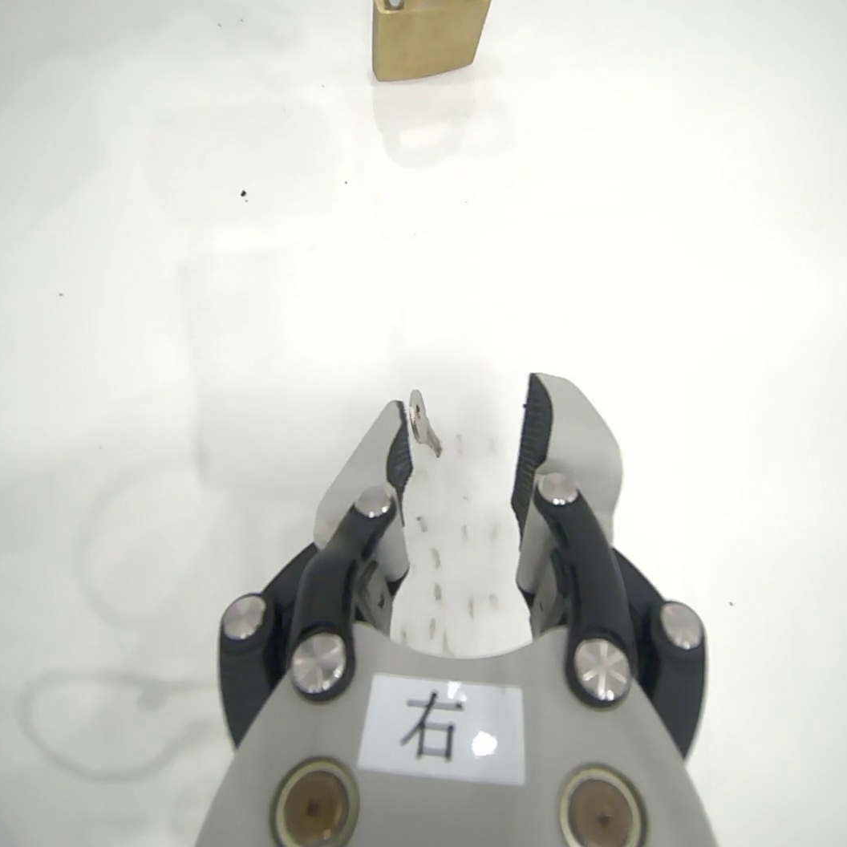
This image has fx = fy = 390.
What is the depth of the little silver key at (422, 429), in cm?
15.2
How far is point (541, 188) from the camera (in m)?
0.17
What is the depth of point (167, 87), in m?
0.14
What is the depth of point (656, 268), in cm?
17.6
